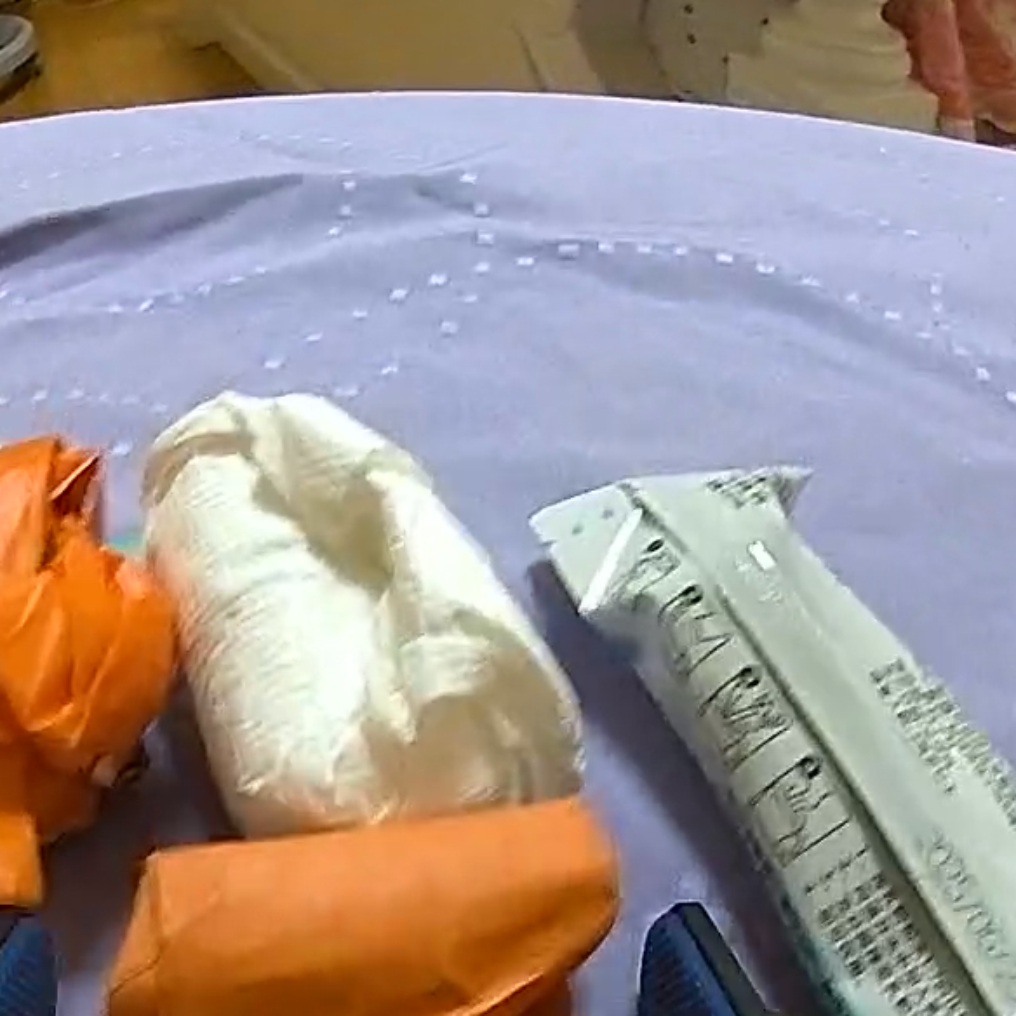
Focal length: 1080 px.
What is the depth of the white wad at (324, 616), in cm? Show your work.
Physical size ~ 3.9 cm
Opposite edges: (183, 659), (493, 566)
Apparent size = sqrt((493 - 183)**2 + (659 - 566)**2) = 324 px
Depth = focal length * physical size / apparent size = 1080 * 3.9 / 324 = 13.0 cm
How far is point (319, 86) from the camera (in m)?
1.472
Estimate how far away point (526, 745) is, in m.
0.121
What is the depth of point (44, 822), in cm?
12.0
